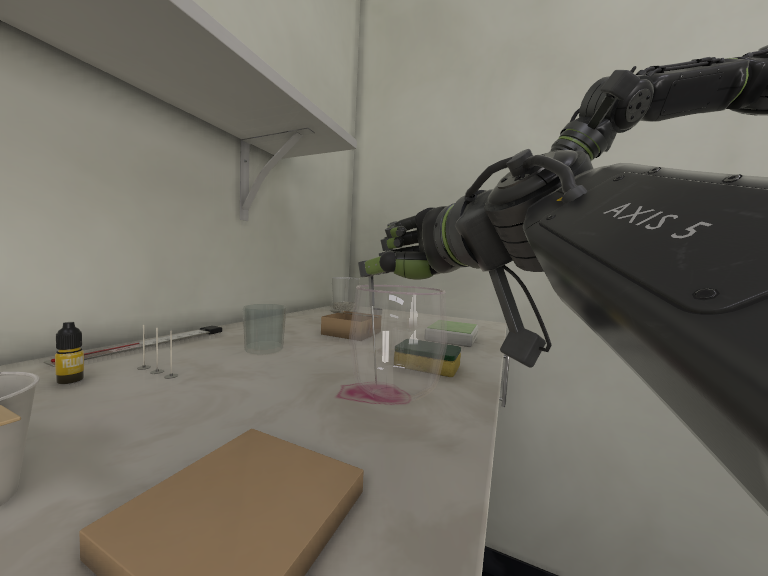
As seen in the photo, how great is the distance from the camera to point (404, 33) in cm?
105.9

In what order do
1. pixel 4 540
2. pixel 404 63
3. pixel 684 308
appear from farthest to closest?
pixel 404 63
pixel 4 540
pixel 684 308

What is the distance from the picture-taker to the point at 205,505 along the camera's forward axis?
0.165 meters

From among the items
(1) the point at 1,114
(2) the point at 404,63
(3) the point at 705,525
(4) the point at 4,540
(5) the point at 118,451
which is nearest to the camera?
(4) the point at 4,540

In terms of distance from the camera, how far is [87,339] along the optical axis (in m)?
0.466

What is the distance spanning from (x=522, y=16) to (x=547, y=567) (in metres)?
1.763

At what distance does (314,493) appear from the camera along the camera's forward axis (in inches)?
6.98

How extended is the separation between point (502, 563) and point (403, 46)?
186.1 centimetres

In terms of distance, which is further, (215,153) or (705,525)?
(705,525)

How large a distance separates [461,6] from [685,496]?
5.358 ft

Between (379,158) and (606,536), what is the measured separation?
1.451m

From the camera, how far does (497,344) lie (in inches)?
24.74

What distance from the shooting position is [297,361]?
1.501 feet

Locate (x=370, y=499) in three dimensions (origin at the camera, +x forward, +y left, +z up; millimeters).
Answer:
(195, 9, -142)

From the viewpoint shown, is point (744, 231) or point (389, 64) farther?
point (389, 64)

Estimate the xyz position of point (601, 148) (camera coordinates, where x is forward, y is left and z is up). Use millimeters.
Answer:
(406, -303, 194)

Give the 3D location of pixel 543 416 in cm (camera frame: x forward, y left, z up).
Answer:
(93.7, -51.3, -41.3)

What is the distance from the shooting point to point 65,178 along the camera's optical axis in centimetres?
43.0

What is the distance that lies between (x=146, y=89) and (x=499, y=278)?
2.158 feet

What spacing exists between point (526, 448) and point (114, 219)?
1220 mm

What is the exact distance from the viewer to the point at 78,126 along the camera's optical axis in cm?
43.8

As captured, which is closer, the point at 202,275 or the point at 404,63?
the point at 202,275

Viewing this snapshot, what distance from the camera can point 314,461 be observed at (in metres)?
0.206
